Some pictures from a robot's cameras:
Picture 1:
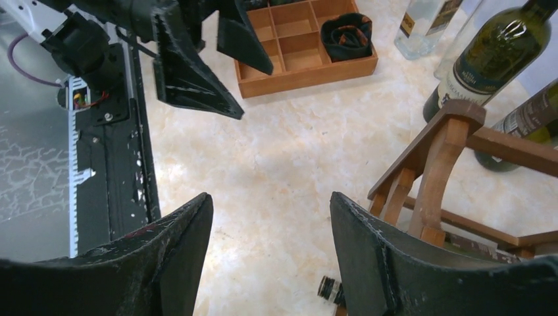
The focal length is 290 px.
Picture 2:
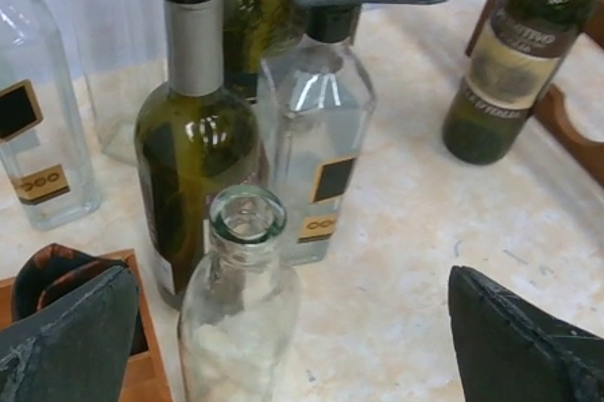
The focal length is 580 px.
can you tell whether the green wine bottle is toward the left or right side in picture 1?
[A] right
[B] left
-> A
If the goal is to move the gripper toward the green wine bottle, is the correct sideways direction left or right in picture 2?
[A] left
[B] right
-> B
